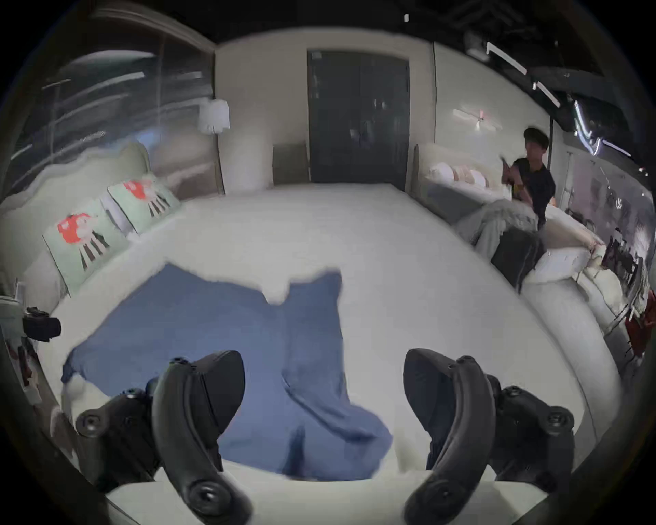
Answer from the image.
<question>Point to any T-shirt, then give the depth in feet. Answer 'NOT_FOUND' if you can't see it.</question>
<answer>column 219, row 330, 0.9 feet</answer>
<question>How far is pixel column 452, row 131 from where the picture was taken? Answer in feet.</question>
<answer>7.1 feet</answer>
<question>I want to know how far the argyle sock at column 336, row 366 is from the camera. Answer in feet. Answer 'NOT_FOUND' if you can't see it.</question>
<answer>NOT_FOUND</answer>
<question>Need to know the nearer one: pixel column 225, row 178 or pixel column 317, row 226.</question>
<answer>Pixel column 317, row 226</answer>
